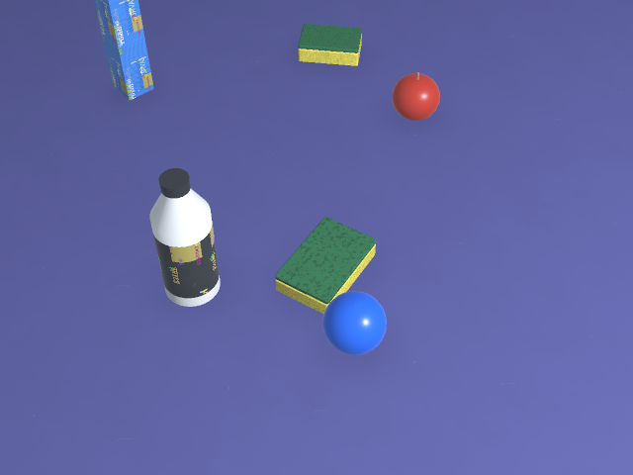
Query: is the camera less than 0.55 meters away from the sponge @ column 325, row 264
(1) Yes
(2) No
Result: (2) No
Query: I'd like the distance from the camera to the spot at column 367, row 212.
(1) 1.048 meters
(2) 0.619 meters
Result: (1) 1.048 meters
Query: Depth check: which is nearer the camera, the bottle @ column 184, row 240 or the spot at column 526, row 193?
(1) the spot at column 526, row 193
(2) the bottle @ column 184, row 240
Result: (2) the bottle @ column 184, row 240
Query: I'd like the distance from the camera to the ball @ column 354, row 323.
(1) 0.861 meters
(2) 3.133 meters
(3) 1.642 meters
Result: (1) 0.861 meters
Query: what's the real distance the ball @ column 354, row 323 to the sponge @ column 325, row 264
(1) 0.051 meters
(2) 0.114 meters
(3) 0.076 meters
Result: (2) 0.114 meters
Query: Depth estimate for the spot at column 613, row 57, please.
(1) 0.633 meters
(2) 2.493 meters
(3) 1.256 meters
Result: (3) 1.256 meters
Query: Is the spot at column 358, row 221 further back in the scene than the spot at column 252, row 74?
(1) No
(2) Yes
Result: (1) No
